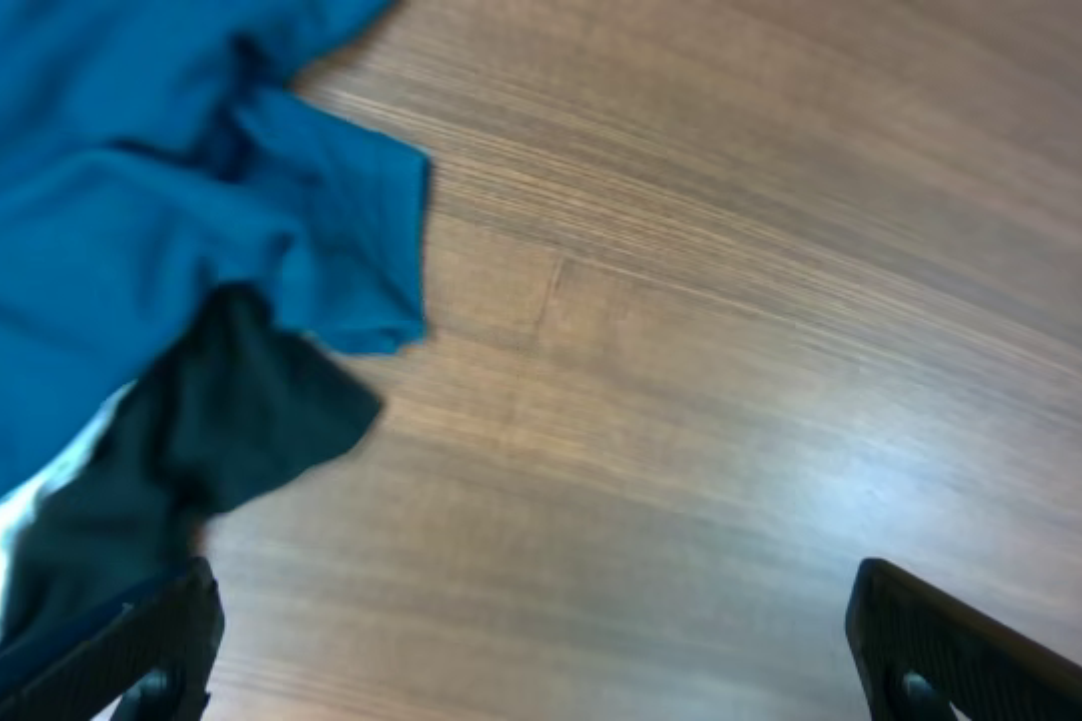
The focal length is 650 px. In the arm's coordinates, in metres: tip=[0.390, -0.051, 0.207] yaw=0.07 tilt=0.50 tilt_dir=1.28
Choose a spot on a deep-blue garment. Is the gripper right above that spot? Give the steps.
Deep-blue garment: pixel (123, 173)
Spot straight below the gripper: (453, 435)
Gap right in the picture ≈ -0.128 m
Gap up in the picture ≈ 0.104 m
Picture right, in the arm's axes = (cos(yaw), sin(yaw)) = (cos(0.07), sin(0.07)) = (0.998, 0.070)
Picture up, in the arm's axes = (-sin(yaw), cos(yaw)) = (-0.070, 0.998)
Move = gap right × picture right + gap up × picture up = -0.128 × (0.998, 0.070) + 0.104 × (-0.070, 0.998) = (-0.135, 0.095) m
Goal = tip + move = (0.390, -0.051) + (-0.135, 0.095) = (0.255, 0.044) m
Length of the move = √((-0.135)² + 0.095²) = 0.165 m
Lined up (within 0.02 m)? 0.165 ≥ 0.02, so no
